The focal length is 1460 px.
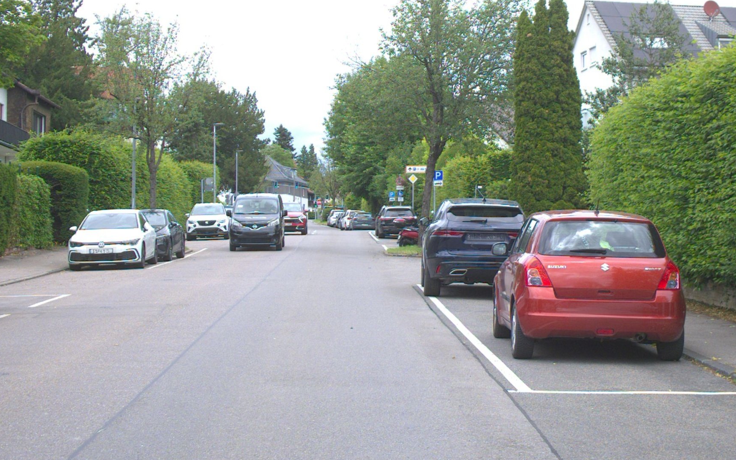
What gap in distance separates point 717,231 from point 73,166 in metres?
32.6

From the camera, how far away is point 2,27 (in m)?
35.9

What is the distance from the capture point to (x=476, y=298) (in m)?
24.0

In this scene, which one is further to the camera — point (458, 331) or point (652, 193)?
point (652, 193)

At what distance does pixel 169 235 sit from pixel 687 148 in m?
21.8

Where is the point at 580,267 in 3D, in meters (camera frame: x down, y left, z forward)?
(0.36, -2.04, 14.04)

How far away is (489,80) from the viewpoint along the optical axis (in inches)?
1745

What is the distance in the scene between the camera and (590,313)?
45.1 feet

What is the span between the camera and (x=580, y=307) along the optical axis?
45.9 ft

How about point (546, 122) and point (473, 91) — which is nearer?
point (546, 122)

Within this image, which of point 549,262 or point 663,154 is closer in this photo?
point 549,262

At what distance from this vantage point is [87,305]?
21.5 meters

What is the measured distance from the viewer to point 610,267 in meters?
14.1

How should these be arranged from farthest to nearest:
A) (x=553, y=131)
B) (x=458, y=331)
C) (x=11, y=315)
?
(x=553, y=131)
(x=11, y=315)
(x=458, y=331)

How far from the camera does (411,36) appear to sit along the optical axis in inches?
1903

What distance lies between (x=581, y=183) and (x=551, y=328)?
28594 millimetres

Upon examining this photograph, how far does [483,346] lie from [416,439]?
628 centimetres

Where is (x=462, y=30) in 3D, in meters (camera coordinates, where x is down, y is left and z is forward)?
(-6.22, -2.98, 45.69)

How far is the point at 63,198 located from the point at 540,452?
39.1 metres

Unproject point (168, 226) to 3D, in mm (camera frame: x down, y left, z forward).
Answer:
(-93, 5161, 37790)

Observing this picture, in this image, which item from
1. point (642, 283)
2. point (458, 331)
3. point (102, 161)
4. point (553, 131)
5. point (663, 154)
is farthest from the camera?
point (102, 161)

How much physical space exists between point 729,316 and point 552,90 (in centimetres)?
2366

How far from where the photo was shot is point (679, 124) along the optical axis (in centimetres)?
2075
